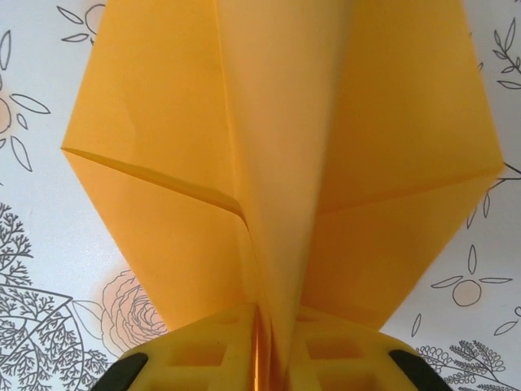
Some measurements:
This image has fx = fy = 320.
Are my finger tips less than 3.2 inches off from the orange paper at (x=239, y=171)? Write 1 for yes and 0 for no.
1
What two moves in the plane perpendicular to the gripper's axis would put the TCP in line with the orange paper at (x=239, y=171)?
left: 0.3 inches, then up: 1.6 inches
